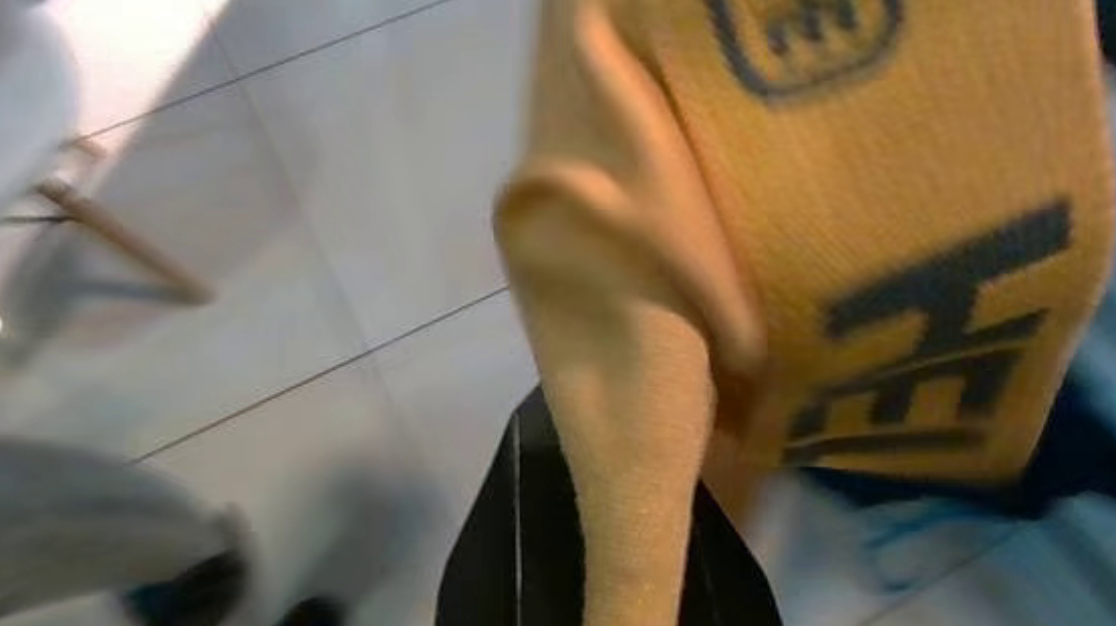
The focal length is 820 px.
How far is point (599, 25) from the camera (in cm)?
7.9
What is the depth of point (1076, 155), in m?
0.07
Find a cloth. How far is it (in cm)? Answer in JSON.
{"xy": [643, 486], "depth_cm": 6.8}
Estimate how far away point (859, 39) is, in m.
0.07
